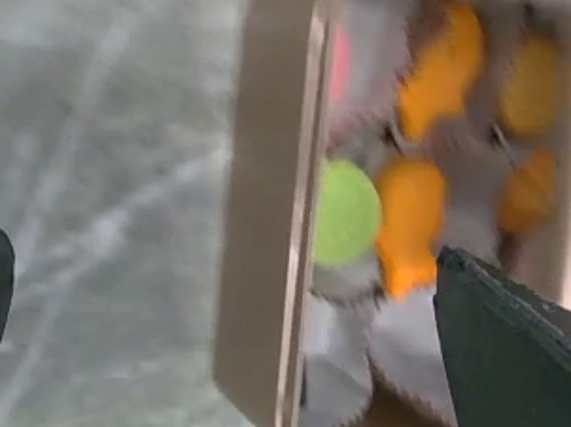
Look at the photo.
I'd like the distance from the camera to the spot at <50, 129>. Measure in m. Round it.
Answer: 0.25 metres
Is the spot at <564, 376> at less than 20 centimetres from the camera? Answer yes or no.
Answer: yes
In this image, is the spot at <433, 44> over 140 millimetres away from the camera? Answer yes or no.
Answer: yes
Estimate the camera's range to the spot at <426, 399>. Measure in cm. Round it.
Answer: 31 centimetres
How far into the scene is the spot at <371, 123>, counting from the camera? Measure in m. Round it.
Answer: 0.31 metres
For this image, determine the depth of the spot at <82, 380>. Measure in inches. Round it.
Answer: 11 inches
